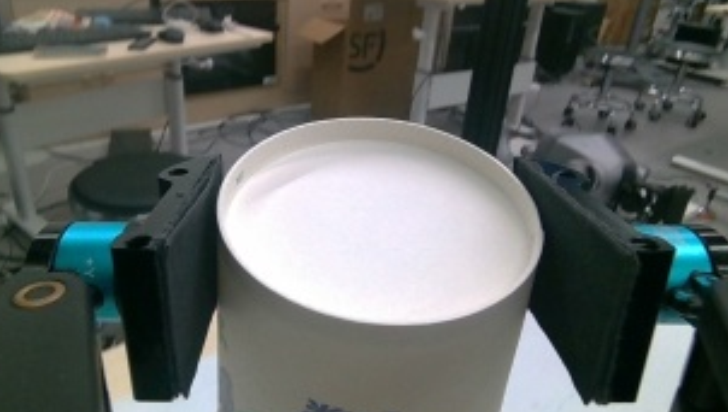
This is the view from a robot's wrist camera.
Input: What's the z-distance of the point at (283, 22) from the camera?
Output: 273.9 centimetres.
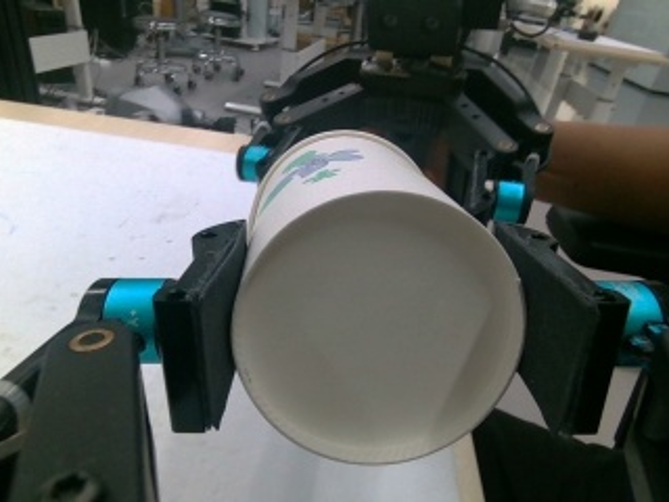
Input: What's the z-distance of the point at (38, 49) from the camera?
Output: 201.3 centimetres.
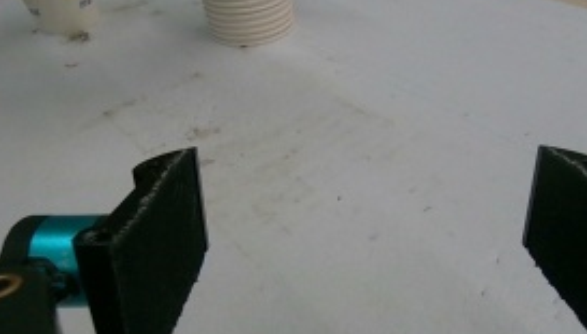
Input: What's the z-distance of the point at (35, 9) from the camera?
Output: 43.4 centimetres.
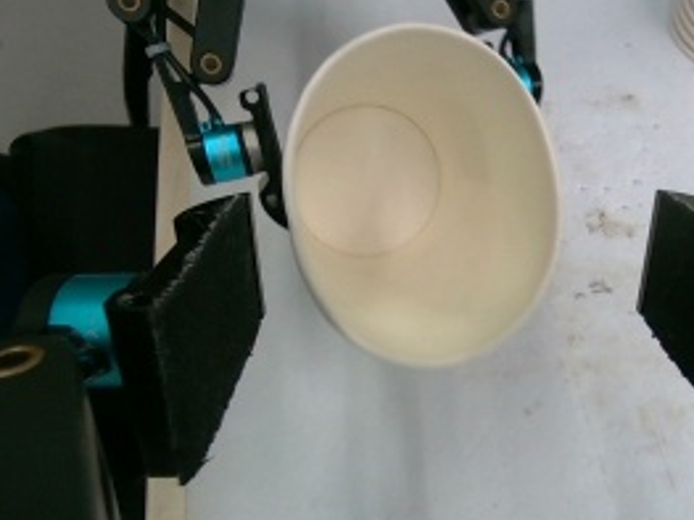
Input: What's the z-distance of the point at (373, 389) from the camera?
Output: 20.8 centimetres.
